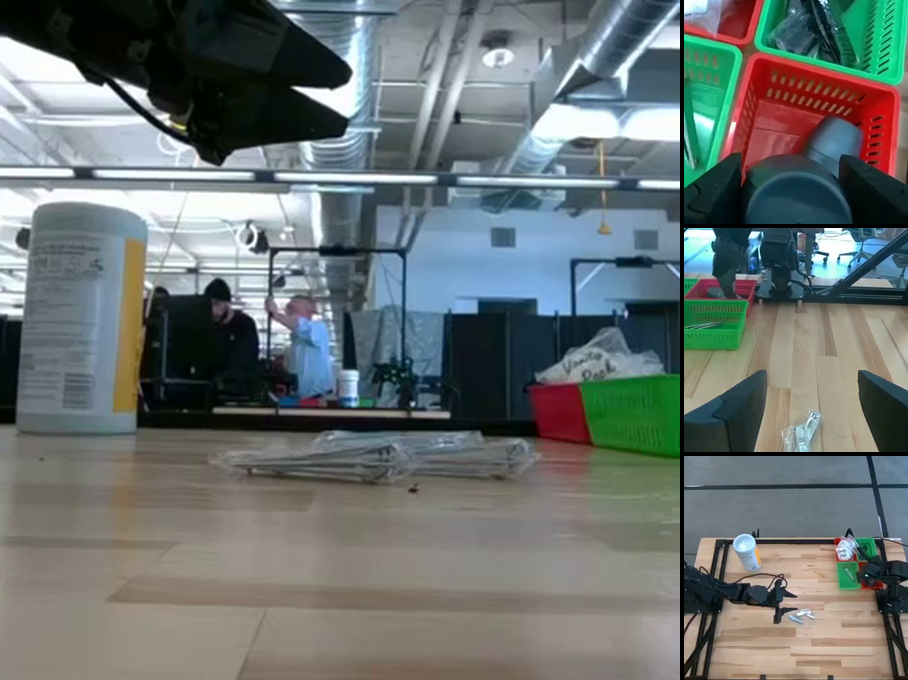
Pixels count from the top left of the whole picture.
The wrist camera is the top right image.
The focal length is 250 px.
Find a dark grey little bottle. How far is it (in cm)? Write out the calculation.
Position in the image: (798, 206)
Opposite edges: (744, 182), (843, 191)
Size in pixels = √((843 − 744)² + (191 − 182)²) = 99 px
Actual size ≈ 3.2 cm
Depth = focal length × actual size ÷ size in pixels = 250 × 3.2 ÷ 99 = 8.1 cm
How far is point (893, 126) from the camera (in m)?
0.17
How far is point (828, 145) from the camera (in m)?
0.18
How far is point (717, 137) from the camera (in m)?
0.16
